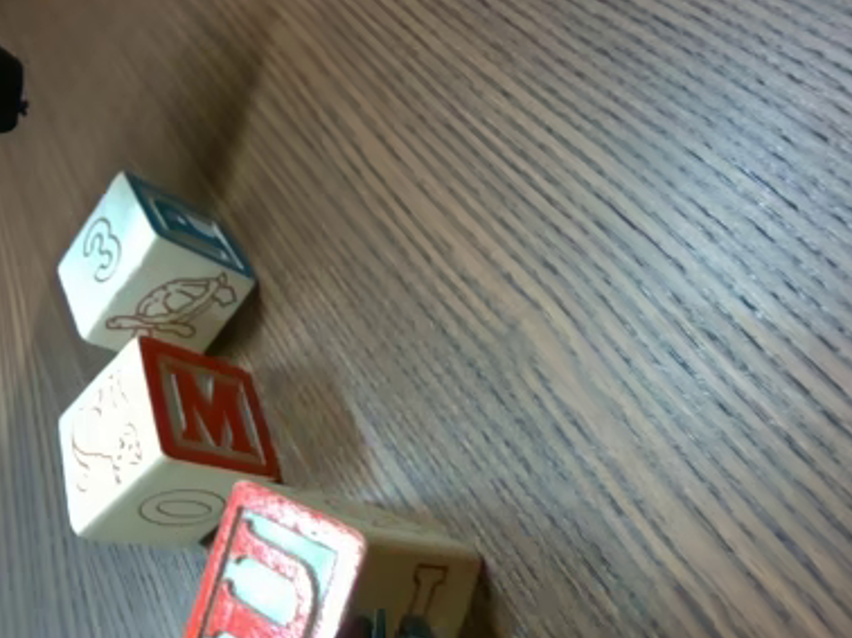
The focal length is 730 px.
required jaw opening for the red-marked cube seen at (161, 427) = 0.042 meters
